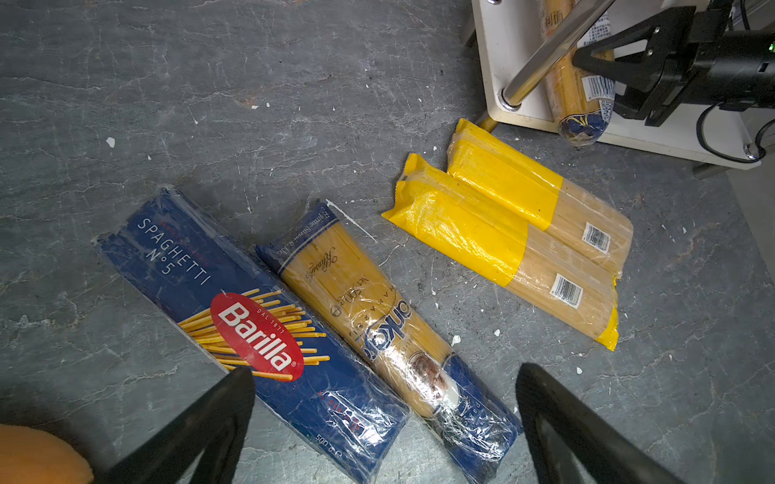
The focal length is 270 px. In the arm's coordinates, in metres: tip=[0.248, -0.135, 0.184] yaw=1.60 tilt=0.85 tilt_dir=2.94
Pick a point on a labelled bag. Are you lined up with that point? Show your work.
Labelled bag: pixel (440, 210)
Where the gripper would land if lowered vertically: (341, 359)
Gap right in the picture ~ 0.099 m
Gap up in the picture ~ 0.134 m
Picture right, in the arm's axes = (cos(yaw), sin(yaw)) = (cos(1.60), sin(1.60)) = (-0.029, 1.000)
Picture up, in the arm's axes = (-sin(yaw), cos(yaw)) = (-1.000, -0.029)
Move = gap right * picture right + gap up * picture up = 0.099 * (-0.029, 1.000) + 0.134 * (-1.000, -0.029) = (-0.137, 0.095) m
Goal = tip + move = (0.248, -0.135) + (-0.137, 0.095) = (0.111, -0.040) m
Distance to move = sqrt((-0.137)**2 + 0.095**2) = 0.167 m
Lined up (within 0.02 m)? 0.167 >= 0.02, so no
